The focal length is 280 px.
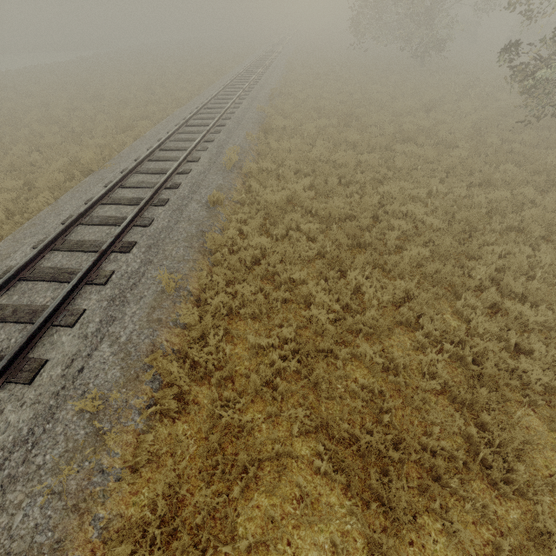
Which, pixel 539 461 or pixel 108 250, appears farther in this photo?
pixel 108 250

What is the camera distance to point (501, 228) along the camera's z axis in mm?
7820

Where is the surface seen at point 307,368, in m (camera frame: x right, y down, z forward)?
(0.51, 1.60, 4.90)

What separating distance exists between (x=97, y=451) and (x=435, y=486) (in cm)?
445

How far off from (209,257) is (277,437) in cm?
447

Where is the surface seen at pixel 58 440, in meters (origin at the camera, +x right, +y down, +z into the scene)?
(-3.08, 2.29, 3.90)

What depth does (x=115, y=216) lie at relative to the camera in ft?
25.4

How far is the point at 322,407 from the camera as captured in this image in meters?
4.67

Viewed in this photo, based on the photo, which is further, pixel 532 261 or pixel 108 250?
pixel 532 261

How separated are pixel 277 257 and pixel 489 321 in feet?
15.5

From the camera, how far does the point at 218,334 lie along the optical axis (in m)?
5.16

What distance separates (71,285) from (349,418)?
5815mm

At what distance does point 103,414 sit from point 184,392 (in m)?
1.16

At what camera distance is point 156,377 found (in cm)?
478

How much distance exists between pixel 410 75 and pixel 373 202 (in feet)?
72.7

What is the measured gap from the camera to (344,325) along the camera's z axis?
5496 millimetres

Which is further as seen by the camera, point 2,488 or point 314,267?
point 314,267

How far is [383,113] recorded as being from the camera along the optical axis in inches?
595

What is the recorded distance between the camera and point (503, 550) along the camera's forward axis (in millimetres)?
3283

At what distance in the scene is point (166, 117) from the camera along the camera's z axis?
17.0 metres

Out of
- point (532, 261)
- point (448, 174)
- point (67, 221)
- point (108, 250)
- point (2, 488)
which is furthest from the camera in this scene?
point (448, 174)

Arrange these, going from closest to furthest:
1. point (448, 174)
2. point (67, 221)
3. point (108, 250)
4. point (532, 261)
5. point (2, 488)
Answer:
point (2, 488) < point (108, 250) < point (532, 261) < point (67, 221) < point (448, 174)
